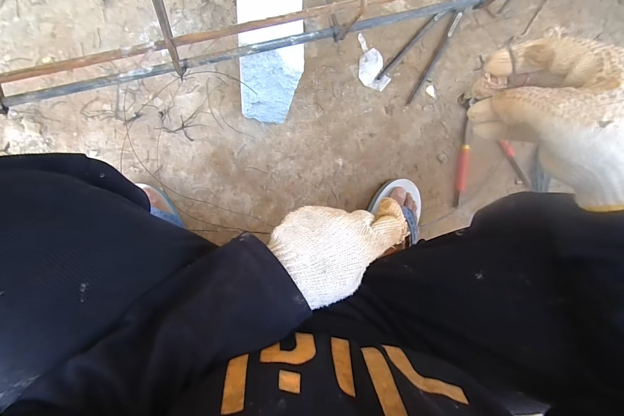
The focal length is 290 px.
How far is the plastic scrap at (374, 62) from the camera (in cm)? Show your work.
Endpoints: (359, 33), (381, 91)
True span ~ 11.7 cm
Span in pixels = sqrt((381 - 359)**2 + (91 - 33)**2) = 62 px
Distance = focal length * true span / span in pixels = 290 * 11.7 / 62 = 54.7 cm
